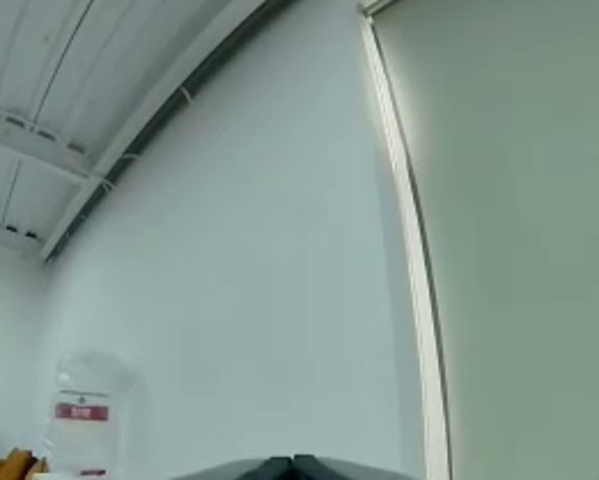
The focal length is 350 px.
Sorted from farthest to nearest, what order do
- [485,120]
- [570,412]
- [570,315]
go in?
[485,120] → [570,315] → [570,412]

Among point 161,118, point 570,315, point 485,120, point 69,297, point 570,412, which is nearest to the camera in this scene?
point 570,412

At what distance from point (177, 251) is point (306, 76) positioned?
77.2 centimetres

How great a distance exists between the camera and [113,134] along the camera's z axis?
7.272 feet

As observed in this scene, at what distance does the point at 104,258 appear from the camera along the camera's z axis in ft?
6.416

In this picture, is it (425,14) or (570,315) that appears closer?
(570,315)

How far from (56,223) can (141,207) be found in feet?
7.281

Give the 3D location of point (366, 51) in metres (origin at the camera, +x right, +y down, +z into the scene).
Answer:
(0.209, -0.598, 1.036)

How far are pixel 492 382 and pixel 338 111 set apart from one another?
0.759 metres

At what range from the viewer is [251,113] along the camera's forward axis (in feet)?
4.169

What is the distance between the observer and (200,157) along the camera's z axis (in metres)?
1.441

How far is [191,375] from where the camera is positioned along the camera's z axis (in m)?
0.933

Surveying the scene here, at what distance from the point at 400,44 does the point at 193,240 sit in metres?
0.984

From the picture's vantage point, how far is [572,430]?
44.6 cm

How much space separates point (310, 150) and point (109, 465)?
4.227 feet

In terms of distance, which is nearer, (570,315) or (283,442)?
(570,315)

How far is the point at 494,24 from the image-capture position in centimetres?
86.6

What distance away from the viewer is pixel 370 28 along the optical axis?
1.218m

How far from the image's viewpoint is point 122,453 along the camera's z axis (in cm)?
104.9

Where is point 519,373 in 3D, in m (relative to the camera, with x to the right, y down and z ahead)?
(0.410, 0.237, 0.547)

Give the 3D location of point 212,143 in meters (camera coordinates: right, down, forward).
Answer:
(-0.361, -0.406, 1.412)

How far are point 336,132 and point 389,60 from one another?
43.1 centimetres

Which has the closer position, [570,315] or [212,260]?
[570,315]
